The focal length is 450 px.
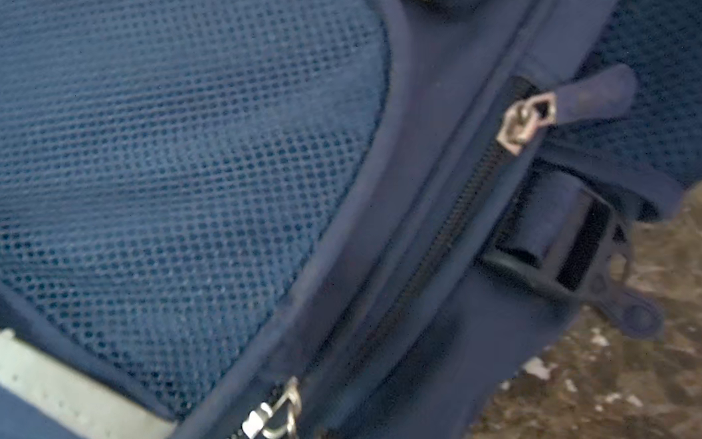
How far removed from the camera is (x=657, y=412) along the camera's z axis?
0.556 ft

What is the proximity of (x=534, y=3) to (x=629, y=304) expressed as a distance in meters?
0.112

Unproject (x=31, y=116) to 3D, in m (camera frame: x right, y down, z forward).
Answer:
(-0.069, -0.021, 0.087)

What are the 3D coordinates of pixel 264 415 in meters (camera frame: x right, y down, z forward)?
(-0.017, 0.034, 0.088)

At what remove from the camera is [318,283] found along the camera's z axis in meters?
0.085

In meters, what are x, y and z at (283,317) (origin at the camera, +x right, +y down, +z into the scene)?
(-0.013, 0.017, 0.084)

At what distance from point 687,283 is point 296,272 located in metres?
0.152

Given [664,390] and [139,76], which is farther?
[664,390]

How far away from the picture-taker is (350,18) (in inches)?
3.19

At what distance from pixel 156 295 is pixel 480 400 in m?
0.102

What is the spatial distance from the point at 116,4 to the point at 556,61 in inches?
3.83

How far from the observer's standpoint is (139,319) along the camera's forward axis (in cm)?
8.4

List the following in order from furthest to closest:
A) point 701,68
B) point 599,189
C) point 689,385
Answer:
1. point 689,385
2. point 599,189
3. point 701,68

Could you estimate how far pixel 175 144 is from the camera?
84 millimetres

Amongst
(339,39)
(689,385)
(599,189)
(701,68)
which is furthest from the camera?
(689,385)

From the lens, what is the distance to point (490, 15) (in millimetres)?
98

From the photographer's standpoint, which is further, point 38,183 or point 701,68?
point 701,68

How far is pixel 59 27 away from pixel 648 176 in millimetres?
154

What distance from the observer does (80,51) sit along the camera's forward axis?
3.41 inches

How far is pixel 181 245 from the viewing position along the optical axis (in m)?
0.084

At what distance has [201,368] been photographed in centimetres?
8.5

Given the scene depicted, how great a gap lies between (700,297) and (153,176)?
181mm

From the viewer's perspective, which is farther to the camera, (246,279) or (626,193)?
(626,193)
